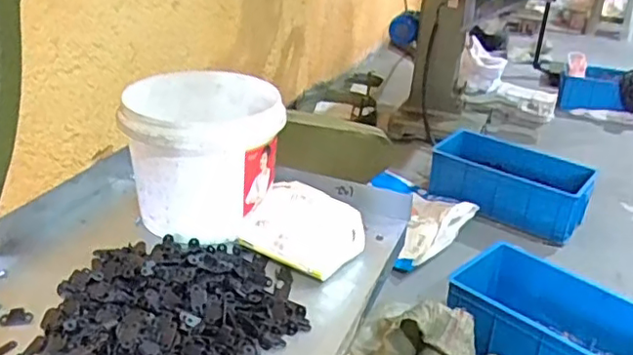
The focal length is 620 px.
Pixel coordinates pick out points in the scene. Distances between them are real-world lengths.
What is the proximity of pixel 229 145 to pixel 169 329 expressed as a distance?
0.667 ft

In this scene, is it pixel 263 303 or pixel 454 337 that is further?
pixel 454 337

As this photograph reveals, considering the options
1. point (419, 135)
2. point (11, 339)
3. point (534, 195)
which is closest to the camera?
point (11, 339)

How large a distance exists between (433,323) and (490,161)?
1.273 metres

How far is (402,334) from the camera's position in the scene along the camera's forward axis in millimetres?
1492

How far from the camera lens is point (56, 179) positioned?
1826 millimetres

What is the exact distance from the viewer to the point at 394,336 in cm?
149.1

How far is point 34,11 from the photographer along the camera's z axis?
5.571ft

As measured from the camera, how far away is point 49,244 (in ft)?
2.338

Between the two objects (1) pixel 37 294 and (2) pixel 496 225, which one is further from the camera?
(2) pixel 496 225

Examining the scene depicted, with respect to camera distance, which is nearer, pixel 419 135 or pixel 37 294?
pixel 37 294

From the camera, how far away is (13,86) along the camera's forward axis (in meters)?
0.296

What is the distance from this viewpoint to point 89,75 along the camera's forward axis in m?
1.858

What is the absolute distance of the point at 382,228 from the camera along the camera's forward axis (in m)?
0.780

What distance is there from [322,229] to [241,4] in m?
1.916

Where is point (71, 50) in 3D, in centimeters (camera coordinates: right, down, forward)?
(-71.5, -37.2, 181.2)

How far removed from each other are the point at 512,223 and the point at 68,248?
2009mm

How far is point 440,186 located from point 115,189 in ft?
6.017

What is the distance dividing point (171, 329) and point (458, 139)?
7.512ft

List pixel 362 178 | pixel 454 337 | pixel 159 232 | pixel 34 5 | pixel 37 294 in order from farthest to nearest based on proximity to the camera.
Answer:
pixel 362 178 > pixel 34 5 > pixel 454 337 > pixel 159 232 > pixel 37 294

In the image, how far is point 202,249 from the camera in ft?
2.289

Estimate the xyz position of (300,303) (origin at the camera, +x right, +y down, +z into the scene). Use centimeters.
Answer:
(-1.6, 12.9, 63.2)

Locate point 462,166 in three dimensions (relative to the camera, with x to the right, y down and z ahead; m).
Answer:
(0.589, -0.045, 2.504)
